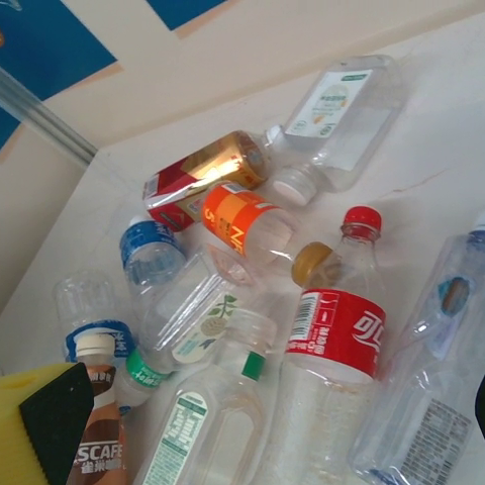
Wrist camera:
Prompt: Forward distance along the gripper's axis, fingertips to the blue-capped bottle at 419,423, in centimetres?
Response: 7.1 centimetres

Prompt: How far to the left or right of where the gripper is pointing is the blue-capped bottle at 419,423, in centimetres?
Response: right: 7.1 centimetres

